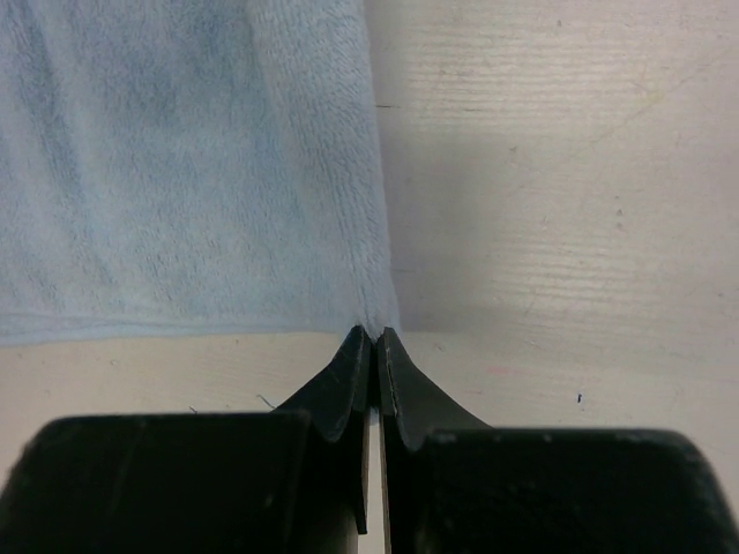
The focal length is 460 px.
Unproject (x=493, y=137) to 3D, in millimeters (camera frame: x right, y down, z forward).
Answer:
(42, -53, 165)

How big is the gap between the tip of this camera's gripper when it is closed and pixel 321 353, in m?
0.06

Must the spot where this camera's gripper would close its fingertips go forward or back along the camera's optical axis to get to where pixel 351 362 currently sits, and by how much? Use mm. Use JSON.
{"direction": "back", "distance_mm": 40}

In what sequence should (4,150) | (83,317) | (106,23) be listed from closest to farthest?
(106,23) < (4,150) < (83,317)

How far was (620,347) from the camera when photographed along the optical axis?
17.9 cm

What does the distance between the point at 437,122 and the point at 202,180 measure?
0.318 feet

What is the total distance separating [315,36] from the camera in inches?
6.05

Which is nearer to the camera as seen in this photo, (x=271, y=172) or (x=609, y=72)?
(x=609, y=72)

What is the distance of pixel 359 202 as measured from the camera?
16.7 cm

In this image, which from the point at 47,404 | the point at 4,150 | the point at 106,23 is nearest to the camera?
the point at 106,23

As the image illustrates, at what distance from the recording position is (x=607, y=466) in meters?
0.03

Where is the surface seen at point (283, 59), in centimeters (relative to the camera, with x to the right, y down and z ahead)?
(-3.4, -7.9, 15.9)

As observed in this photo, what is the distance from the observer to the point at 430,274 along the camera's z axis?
0.18 metres

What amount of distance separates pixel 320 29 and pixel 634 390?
0.18m

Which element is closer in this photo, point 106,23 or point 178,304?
point 106,23

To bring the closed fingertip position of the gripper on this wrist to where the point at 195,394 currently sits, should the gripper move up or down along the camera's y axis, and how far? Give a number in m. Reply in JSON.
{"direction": "down", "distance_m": 0.036}

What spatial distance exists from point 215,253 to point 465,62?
0.412 ft

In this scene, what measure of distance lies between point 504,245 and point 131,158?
0.16 m

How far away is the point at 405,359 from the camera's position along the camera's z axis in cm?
11.3

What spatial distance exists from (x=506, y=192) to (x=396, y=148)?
44 millimetres

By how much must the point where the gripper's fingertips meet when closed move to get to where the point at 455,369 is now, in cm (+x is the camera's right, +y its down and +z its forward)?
(3.4, 1.9, 4.5)

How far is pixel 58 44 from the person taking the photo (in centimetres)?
17.4

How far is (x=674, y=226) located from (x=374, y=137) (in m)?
0.11

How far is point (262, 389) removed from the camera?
216 millimetres

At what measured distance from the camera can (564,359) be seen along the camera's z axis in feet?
0.61

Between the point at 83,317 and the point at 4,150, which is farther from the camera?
the point at 83,317

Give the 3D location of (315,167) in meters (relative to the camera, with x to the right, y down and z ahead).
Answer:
(-0.024, -0.043, 0.170)
